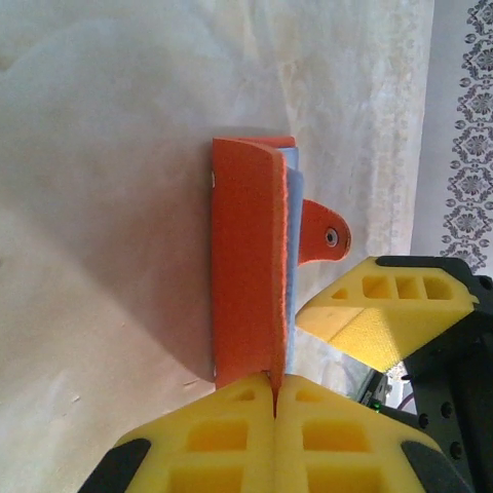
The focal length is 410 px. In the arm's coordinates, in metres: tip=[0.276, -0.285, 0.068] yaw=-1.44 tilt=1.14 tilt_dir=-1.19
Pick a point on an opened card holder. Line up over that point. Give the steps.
Opened card holder: at (248, 267)
Where the gripper would land: (108, 349)
Offset right in the image ≈ 0.023 m
Offset up in the image ≈ 0.023 m
Image right, in the arm's axes = (cos(yaw), sin(yaw)) = (cos(-1.44), sin(-1.44)) = (0.130, -0.991)
Image up, in the arm's axes = (-sin(yaw), cos(yaw)) = (0.991, 0.130)
Move = offset right * image right + offset up * image up = 0.023 * (0.130, -0.991) + 0.023 * (0.991, 0.130) = (0.026, -0.020) m
New position = tip + move = (0.276, -0.285) + (0.026, -0.020) = (0.302, -0.305) m
Distance to move = sqrt(0.026^2 + (-0.020)^2) = 0.033 m
Lined up before the move (within 0.02 m)? 0.033 >= 0.02, so no
